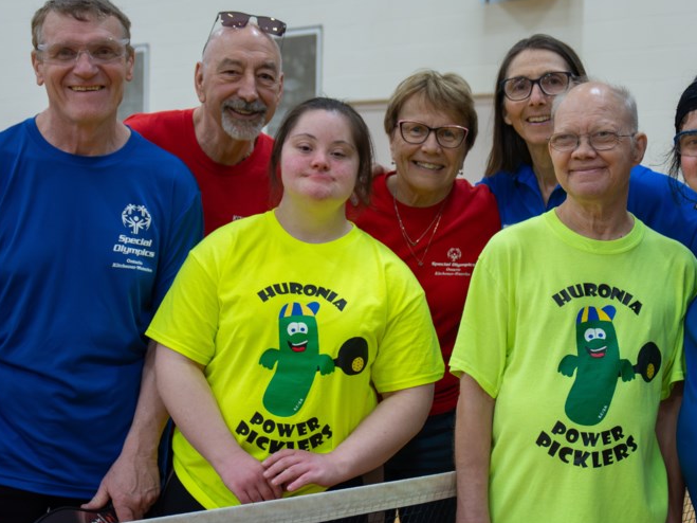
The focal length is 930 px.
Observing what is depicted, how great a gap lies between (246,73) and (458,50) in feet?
20.0

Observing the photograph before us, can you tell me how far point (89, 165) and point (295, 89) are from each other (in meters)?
8.10

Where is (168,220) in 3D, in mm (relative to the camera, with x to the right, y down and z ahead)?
(-492, -112, 2570)

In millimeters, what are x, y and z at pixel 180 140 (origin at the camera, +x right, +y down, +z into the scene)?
(-557, -402, 3107)

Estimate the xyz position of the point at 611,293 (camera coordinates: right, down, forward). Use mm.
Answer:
(630, 77, 2189)

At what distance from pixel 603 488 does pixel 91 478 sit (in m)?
1.33

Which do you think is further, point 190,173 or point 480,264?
point 190,173

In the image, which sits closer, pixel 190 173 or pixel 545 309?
pixel 545 309

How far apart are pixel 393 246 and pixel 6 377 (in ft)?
3.80

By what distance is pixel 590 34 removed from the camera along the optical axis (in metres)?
7.96

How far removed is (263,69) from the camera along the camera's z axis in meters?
3.11

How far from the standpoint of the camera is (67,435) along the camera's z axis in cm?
248

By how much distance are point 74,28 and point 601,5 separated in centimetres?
631

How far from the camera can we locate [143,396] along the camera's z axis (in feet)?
8.23

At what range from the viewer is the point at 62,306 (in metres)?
2.44

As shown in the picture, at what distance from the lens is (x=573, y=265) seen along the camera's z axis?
2207mm

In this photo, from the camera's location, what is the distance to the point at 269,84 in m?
3.13

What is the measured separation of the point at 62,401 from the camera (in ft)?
8.08

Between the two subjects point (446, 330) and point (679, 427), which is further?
point (446, 330)

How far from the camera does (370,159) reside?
8.43 ft

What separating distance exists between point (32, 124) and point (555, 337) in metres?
1.49
